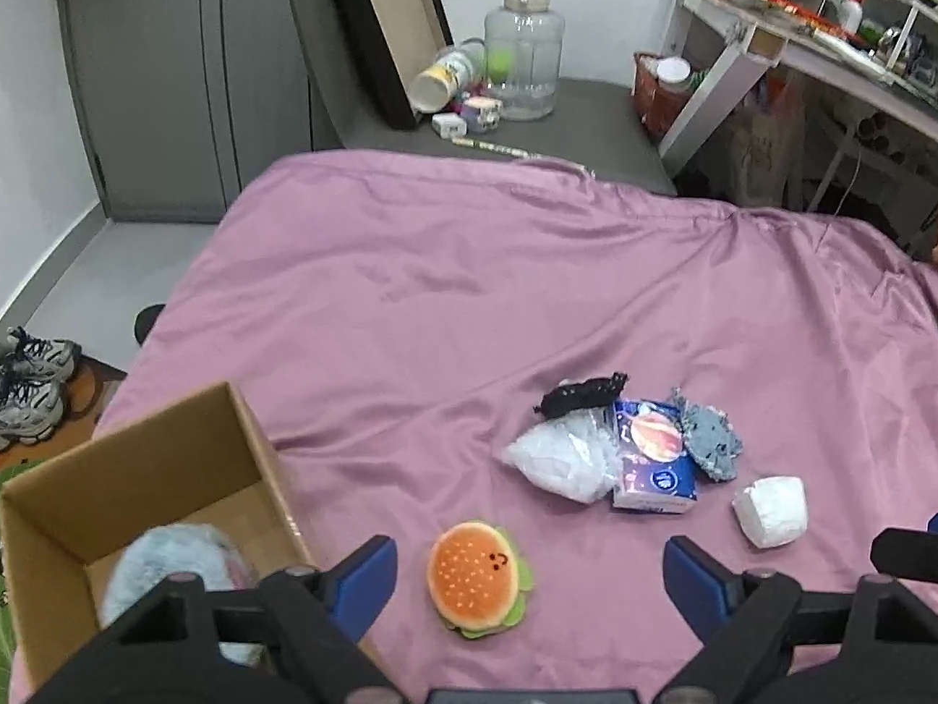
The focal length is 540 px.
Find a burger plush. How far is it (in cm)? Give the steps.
Pixel: (476, 580)
Edge pixels: (432, 600), (524, 558)
Size in the image = √((524 − 432)² + (600 − 558)²) = 101 px
Real size ≈ 5.4 cm
Depth = focal length × real size ÷ size in the image = 540 × 5.4 ÷ 101 = 28.9 cm
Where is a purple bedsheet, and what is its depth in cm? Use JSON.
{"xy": [509, 282], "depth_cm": 44.3}
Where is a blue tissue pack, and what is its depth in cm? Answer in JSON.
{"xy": [654, 467], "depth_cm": 33.0}
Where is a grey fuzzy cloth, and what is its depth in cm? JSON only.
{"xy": [711, 438], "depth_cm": 35.3}
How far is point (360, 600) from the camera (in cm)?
11.5
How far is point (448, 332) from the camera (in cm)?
40.6
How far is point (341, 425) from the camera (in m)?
0.343
